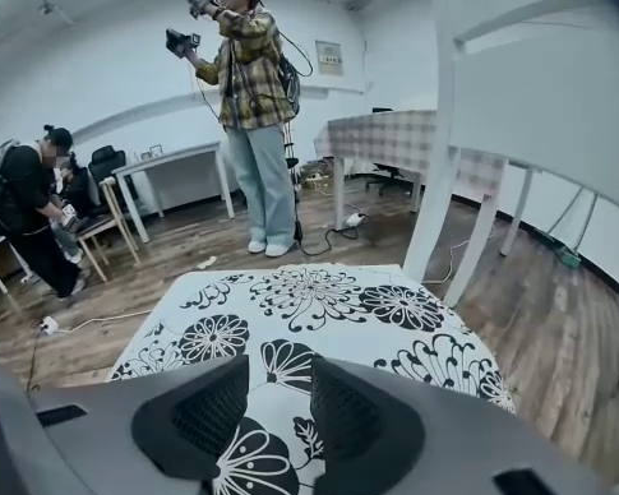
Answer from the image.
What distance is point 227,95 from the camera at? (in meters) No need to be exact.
Maybe 0.74 meters.
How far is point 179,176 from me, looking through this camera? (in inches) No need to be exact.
The depth is 83 inches.
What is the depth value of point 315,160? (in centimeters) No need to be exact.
It's about 294 centimeters away.
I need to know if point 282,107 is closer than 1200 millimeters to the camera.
yes
